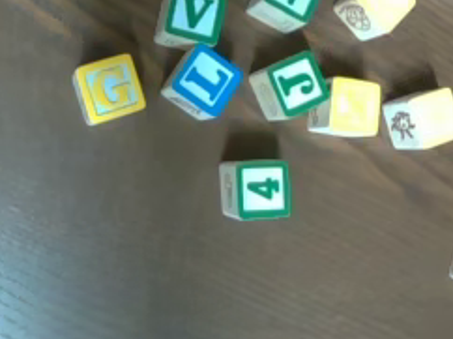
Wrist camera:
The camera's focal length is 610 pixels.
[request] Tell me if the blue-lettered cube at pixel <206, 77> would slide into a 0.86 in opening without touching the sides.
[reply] no
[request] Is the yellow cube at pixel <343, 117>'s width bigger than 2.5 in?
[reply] no
